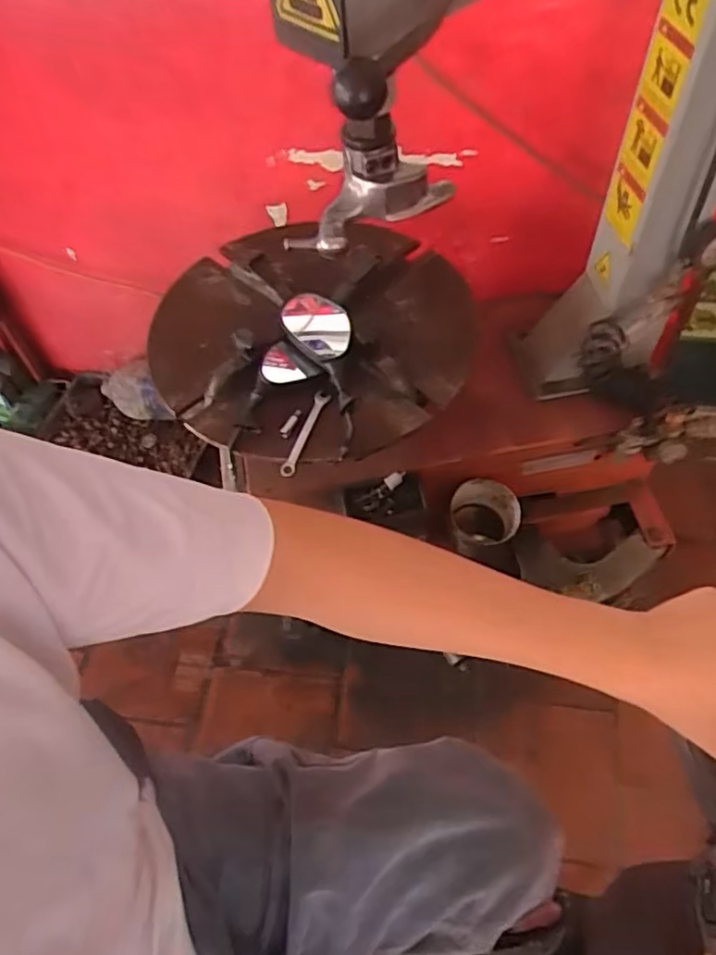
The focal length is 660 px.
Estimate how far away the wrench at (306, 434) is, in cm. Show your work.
Edge pixels: (324, 392), (284, 477)
Real size across the view: about 13.8 cm
Size in pixels = sqrt((324 - 284)^2 + (477 - 392)^2) = 94 px
Depth = focal length * real size / size in pixels = 660 * 13.8 / 94 = 96.9 cm
